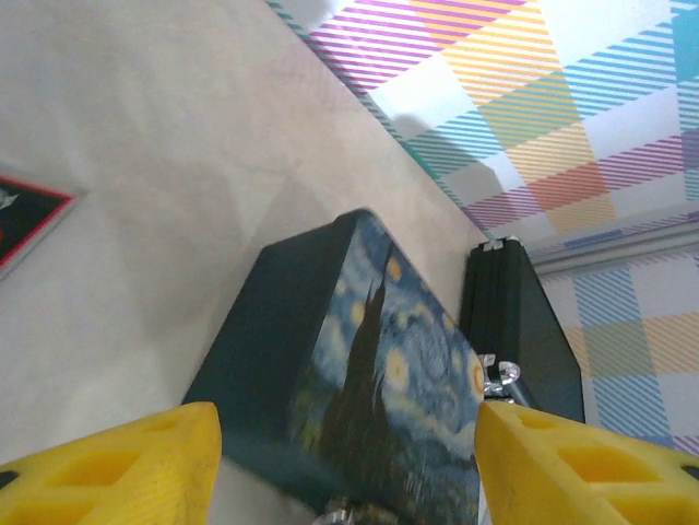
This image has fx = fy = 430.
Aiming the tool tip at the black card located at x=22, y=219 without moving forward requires 12 cm to the left and 2 cm up.
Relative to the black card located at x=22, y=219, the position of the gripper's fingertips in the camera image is lower.
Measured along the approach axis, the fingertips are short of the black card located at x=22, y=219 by 8 cm.
